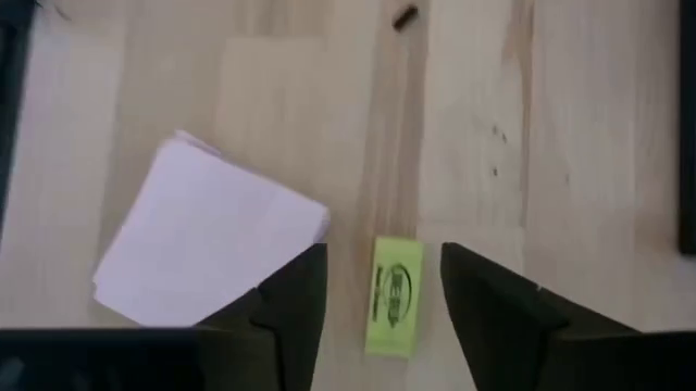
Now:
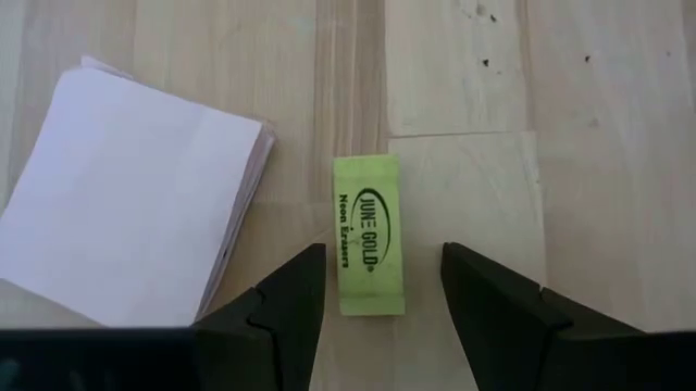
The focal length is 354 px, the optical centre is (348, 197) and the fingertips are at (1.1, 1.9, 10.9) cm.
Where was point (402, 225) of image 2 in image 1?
[420, 294]
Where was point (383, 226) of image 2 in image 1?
[406, 295]
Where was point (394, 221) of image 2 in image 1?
[414, 291]
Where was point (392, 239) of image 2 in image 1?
[410, 306]
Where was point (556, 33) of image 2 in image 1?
[545, 157]
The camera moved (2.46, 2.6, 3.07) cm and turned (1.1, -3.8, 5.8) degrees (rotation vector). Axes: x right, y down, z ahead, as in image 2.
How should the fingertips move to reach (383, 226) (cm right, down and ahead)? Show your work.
Match in image 1: (406, 295)
Lens distortion: small
Without the rotation = (406, 295) rotated by (-1.1, 3.8, -5.8) degrees = (441, 296)
Parallax in y = 296 - 226 = 70 px
Pixels from centre = 296 - 197 = 99 px
Depth = (focal length * move down - pixels from centre * move ahead) / parallax = (354 * 2.6 - 99 * 3.07) / 70 = (920.4 - 303.93) / 70 = 616.47 / 70 = 8.8 cm
Right of the camera = (x - centre x) * depth / focal length = (383 - 348) * 8.8 / 354 = 0.9 cm
Down from the camera = (y - centre y) * depth / focal length = (226 - 197) * 8.8 / 354 = 0.7 cm
From the fingertips = (right, down, depth) - fingertips = (0.9, 0.7, 8.8) - (1.1, 1.9, 10.9) = (-0.2, -1.2, -2.1) cm
If I closed now, would that point be between the fingertips? maybe
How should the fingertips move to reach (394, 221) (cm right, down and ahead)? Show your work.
Match in image 1: (414, 291)
Lens distortion: small
Without the rotation = (414, 291) rotated by (-1.1, 3.8, -5.8) degrees = (449, 291)
Parallax in y = 291 - 221 = 70 px
Pixels from centre = 291 - 197 = 94 px
Depth = (focal length * move down - pixels from centre * move ahead) / parallax = (354 * 2.6 - 94 * 3.07) / 70 = (920.4 - 288.58) / 70 = 631.82 / 70 = 9.0 cm
Right of the camera = (x - centre x) * depth / focal length = (394 - 348) * 9.0 / 354 = 1.2 cm
Down from the camera = (y - centre y) * depth / focal length = (221 - 197) * 9.0 / 354 = 0.6 cm
From the fingertips = (right, down, depth) - fingertips = (1.2, 0.6, 9.0) - (1.1, 1.9, 10.9) = (0.1, -1.3, -1.9) cm
If I closed now, would that point be between the fingertips? no
